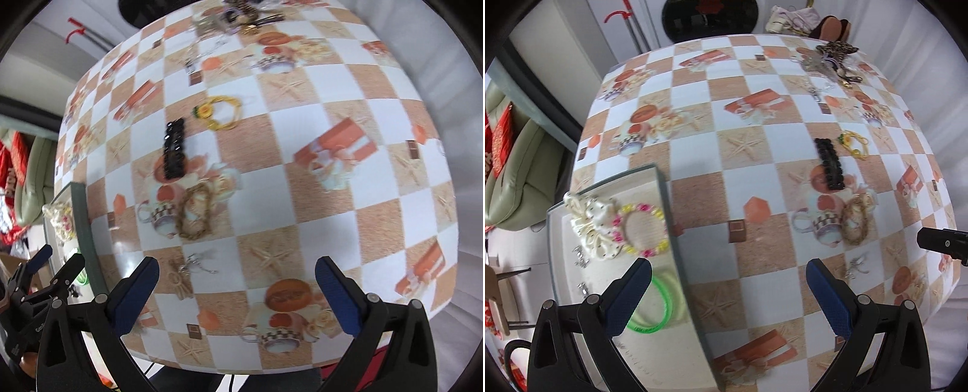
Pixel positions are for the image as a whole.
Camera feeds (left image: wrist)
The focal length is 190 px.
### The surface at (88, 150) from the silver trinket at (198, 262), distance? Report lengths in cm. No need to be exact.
31 cm

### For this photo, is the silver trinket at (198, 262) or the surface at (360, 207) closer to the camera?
The surface at (360, 207)

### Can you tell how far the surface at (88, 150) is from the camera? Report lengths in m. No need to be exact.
0.27 m

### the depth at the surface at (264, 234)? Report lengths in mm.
190 mm

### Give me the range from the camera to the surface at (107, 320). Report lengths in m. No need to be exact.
0.05 m

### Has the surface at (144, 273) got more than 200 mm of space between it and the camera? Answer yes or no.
No

